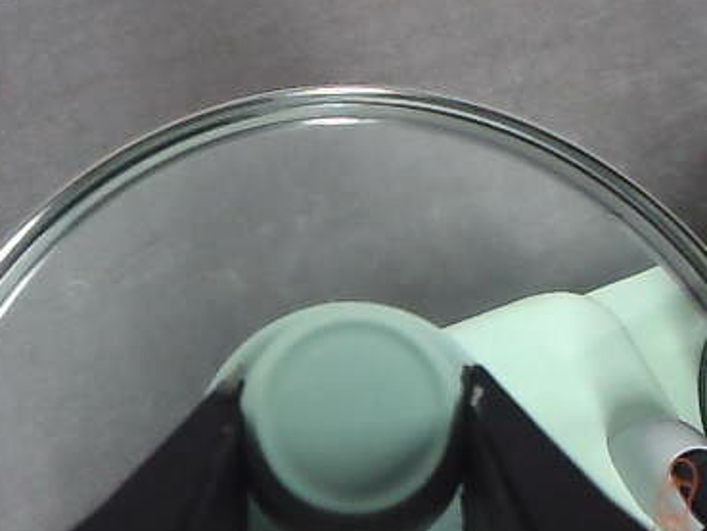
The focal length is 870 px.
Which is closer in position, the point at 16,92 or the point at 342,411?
the point at 342,411

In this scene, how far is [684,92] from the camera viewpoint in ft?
1.58

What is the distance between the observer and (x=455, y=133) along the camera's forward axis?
17.5 centimetres

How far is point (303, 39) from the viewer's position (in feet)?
1.64

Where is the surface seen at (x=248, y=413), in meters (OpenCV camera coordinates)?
(-0.013, 0.018, 0.109)

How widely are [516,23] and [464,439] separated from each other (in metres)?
0.43

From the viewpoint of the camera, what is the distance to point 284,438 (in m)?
0.11

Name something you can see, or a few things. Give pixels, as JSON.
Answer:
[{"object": "lid", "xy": [110, 309]}]

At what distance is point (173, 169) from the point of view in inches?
6.63

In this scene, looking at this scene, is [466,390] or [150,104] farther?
[150,104]

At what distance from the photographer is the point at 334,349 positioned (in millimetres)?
112

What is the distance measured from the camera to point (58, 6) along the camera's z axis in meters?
0.52

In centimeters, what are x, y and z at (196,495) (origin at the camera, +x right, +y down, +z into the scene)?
(-1.6, 2.3, 9.1)

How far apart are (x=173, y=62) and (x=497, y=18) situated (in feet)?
0.63

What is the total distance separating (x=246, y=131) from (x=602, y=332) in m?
0.25

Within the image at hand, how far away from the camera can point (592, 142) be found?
46.9 centimetres

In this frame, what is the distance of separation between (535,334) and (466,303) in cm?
3.2

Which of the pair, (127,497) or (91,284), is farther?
(91,284)
